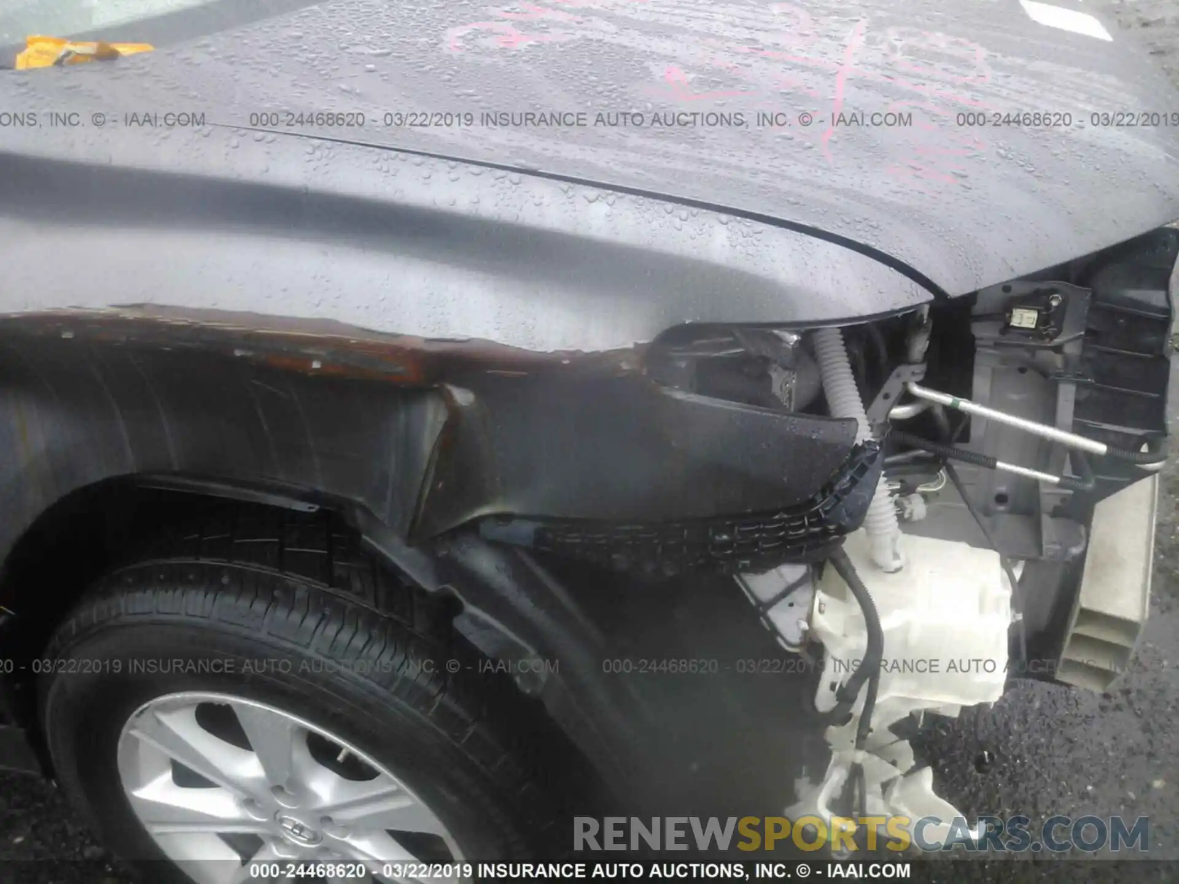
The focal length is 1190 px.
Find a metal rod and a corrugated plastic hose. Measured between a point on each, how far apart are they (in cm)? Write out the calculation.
Metal rod: pixel (1008, 421), depth ≈ 155.1 cm
Corrugated plastic hose: pixel (855, 409), depth ≈ 152.7 cm
Offset across the image ≈ 20.5 cm
Depth offset = 155.1 − 152.7 = 2.4 cm
Total distance = √(offset across the image² + depth offset²) = √(20.5² + 2.4²) = 20.6 cm
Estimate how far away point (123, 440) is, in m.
1.419
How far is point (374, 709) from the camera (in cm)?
144.0
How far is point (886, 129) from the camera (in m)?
1.514
